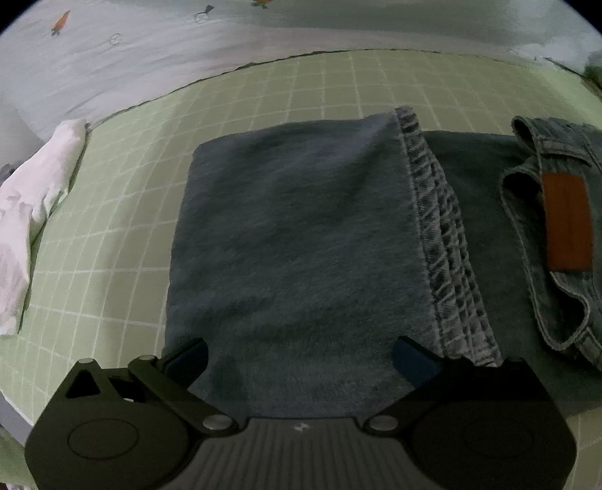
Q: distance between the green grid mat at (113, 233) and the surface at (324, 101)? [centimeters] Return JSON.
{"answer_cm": 26.9}
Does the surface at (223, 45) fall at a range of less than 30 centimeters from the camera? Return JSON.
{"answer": false}
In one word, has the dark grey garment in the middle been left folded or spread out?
Folded
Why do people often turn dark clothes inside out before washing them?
It helps reduce fading and wear on the outer side of the fabric.
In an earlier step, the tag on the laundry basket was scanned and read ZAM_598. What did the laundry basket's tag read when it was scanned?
ZAM_598
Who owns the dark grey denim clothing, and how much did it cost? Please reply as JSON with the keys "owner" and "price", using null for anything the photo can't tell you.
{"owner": null, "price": null}
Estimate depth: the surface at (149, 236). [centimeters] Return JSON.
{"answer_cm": 22.9}
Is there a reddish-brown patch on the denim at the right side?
Yes, there is a reddish-brown patch on the denim at the right.
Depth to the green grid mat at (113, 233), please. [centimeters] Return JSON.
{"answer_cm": 24.4}
